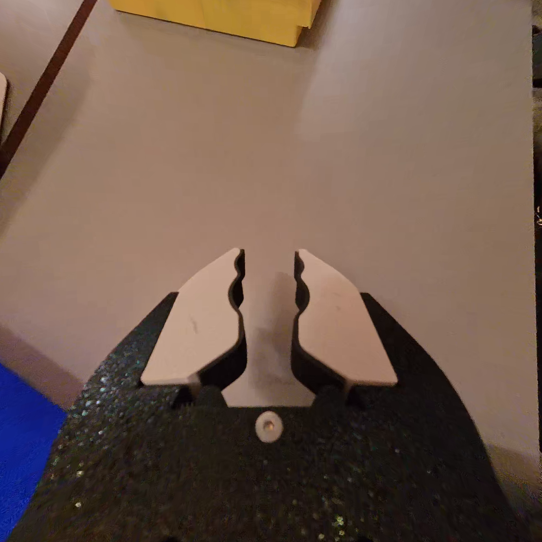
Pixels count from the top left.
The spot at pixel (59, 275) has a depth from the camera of 23.6 cm.
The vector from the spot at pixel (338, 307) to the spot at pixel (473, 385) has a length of 21.0 cm.
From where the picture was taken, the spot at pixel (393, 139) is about 25.9 cm away.
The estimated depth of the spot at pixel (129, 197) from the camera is 25.4 cm.
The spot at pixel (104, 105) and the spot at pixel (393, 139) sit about 35.3 cm from each other.
